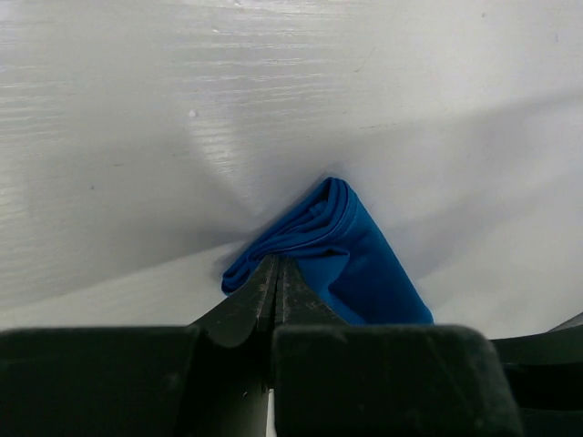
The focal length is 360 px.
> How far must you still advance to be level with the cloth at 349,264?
Roughly 0.016 metres
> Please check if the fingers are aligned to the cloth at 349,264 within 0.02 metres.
No
